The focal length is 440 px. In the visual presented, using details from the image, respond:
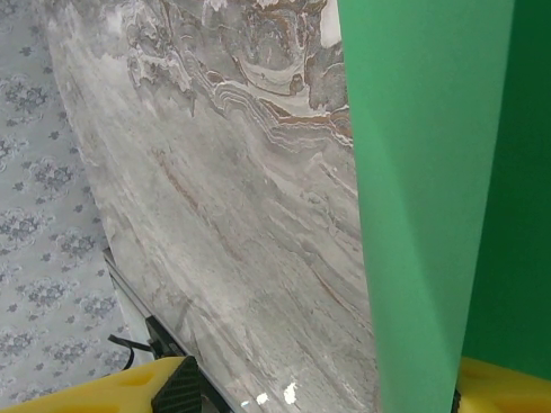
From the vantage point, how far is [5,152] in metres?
0.612

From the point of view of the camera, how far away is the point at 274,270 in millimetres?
235

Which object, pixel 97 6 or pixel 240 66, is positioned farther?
pixel 97 6

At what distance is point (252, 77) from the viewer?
0.622 ft

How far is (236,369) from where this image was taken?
1.159 ft

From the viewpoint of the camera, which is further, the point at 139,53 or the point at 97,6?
the point at 97,6

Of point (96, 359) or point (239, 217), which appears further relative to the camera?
point (96, 359)

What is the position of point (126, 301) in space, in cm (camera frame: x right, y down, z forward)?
(-23.0, 14.7, 69.5)

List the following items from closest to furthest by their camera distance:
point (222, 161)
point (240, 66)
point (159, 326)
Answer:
point (240, 66) → point (222, 161) → point (159, 326)

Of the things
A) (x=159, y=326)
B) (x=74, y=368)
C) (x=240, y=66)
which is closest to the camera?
(x=240, y=66)

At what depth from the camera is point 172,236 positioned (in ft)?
1.216

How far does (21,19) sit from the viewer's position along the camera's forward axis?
0.584m

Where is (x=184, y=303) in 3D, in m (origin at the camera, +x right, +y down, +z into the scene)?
(-0.084, 0.090, 0.413)

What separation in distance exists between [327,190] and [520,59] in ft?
0.309

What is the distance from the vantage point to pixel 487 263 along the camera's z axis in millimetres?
109

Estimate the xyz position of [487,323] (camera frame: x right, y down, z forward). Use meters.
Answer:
(0.057, 0.031, 0.114)

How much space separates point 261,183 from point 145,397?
0.490ft

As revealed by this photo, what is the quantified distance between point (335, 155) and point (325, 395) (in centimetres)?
14.2

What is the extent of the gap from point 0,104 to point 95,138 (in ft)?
0.681

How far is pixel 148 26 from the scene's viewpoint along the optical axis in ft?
0.871

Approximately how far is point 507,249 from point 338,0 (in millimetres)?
86

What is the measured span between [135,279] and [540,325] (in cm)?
53.6

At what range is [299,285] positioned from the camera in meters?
0.218
